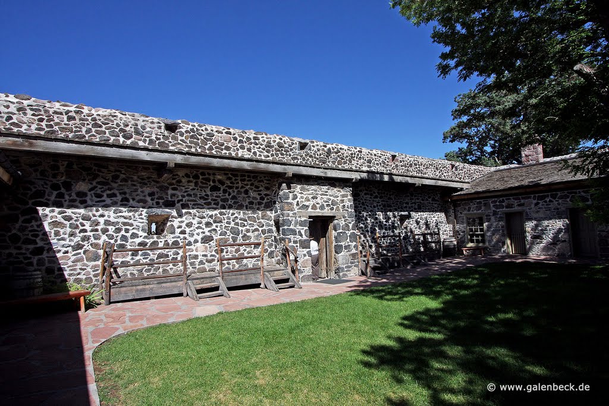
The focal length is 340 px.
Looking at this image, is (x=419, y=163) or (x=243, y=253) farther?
(x=419, y=163)

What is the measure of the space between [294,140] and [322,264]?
387 cm

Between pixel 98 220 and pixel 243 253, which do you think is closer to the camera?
pixel 98 220

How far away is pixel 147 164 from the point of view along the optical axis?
308 inches

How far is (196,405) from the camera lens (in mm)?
2887

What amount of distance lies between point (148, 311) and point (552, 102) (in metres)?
10.0

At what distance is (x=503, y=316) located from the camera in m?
4.96

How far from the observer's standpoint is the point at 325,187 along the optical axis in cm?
1016

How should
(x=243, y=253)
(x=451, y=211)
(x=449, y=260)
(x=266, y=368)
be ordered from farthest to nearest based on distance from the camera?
(x=451, y=211), (x=449, y=260), (x=243, y=253), (x=266, y=368)

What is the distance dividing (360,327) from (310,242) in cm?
511

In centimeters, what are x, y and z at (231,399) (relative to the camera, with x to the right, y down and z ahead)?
(-65, 174, 298)

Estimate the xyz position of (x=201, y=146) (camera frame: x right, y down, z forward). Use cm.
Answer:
(-258, -142, 844)

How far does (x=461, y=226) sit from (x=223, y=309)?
12.5 metres

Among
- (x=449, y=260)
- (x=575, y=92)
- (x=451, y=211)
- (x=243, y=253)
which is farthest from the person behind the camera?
(x=451, y=211)

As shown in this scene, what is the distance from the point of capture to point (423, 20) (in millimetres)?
9484

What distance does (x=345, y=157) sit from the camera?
11.0m

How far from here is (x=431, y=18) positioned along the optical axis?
9328mm

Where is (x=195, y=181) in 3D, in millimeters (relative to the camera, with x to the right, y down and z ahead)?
(-2848, -559, 8742)

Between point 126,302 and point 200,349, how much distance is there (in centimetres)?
370

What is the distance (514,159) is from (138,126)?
27.5 metres

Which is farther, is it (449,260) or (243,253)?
(449,260)

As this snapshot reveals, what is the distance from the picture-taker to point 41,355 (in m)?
4.05

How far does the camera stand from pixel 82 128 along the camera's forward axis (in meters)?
7.07
